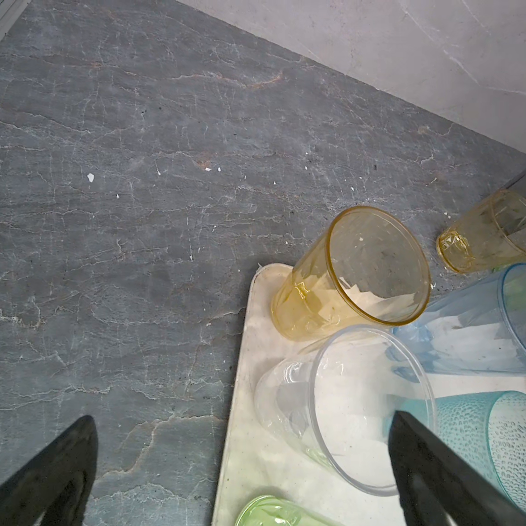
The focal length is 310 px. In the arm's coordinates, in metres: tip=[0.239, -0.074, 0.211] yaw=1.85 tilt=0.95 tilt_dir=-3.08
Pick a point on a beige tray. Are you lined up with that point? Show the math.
Beige tray: at (262, 467)
Going straight down, the gripper lands at: (178, 425)
Gap right in the image ~ 0.075 m
Gap up in the image ~ -0.031 m
Image right, in the arm's axes = (cos(yaw), sin(yaw)) = (cos(1.85), sin(1.85)) = (-0.276, 0.961)
Image up, in the arm's axes = (-sin(yaw), cos(yaw)) = (-0.961, -0.276)
Move = gap right * image right + gap up * image up = 0.075 * (-0.276, 0.961) + (-0.031) * (-0.961, -0.276) = (0.009, 0.081) m
Target = tip + move = (0.239, -0.074) + (0.009, 0.081) = (0.248, 0.007) m
Length of the move = sqrt(0.009**2 + 0.081**2) = 0.081 m
Lined up (within 0.02 m)? 0.081 >= 0.02, so no
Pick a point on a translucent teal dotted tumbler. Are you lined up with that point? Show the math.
Translucent teal dotted tumbler: at (500, 431)
Going straight down, the gripper lands at: (178, 425)
Gap right in the image ~ 0.216 m
Gap up in the image ~ -0.003 m
Image right, in the arm's axes = (cos(yaw), sin(yaw)) = (cos(1.85), sin(1.85)) = (-0.276, 0.961)
Image up, in the arm's axes = (-sin(yaw), cos(yaw)) = (-0.961, -0.276)
Move = gap right * image right + gap up * image up = 0.216 * (-0.276, 0.961) + (-0.003) * (-0.961, -0.276) = (-0.057, 0.208) m
Target = tip + move = (0.239, -0.074) + (-0.057, 0.208) = (0.182, 0.134) m
Length of the move = sqrt((-0.057)**2 + 0.208**2) = 0.216 m
Lined up (within 0.02 m)? 0.216 >= 0.02, so no
